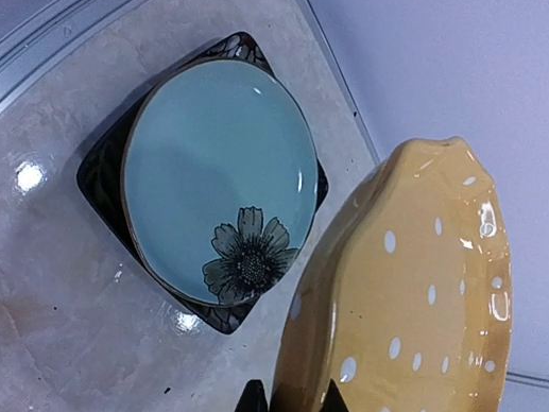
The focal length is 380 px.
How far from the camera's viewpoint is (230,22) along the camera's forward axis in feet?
1.033

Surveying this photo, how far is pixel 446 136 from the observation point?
0.456 metres

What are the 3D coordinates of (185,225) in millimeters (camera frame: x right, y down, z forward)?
(-67, 15, 275)

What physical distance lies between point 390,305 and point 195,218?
0.601 ft

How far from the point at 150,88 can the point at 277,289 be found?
0.766 feet

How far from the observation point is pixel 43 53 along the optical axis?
8.52 inches

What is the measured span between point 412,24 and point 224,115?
244 mm

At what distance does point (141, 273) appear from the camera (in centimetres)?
27.2

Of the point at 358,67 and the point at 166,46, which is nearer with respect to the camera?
the point at 166,46

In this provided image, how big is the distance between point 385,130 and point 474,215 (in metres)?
0.342

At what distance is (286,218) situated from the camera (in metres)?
0.350

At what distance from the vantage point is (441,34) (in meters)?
0.355

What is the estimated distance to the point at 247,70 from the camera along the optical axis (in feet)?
0.951

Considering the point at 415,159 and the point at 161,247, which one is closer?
the point at 415,159

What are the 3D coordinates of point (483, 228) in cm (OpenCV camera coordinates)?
(11.7, 1.3, 18.8)

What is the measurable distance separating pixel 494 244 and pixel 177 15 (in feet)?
0.937

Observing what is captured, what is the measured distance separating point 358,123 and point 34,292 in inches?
17.32

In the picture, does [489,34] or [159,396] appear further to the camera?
[489,34]

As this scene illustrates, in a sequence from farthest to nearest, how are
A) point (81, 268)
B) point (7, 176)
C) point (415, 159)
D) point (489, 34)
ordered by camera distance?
point (489, 34) → point (81, 268) → point (7, 176) → point (415, 159)

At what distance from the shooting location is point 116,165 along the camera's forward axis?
0.228 metres

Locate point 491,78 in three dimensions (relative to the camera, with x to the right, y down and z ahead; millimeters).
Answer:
(243, -145, 358)

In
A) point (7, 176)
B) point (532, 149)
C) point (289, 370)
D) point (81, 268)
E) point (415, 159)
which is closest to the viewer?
point (289, 370)

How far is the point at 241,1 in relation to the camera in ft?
1.049
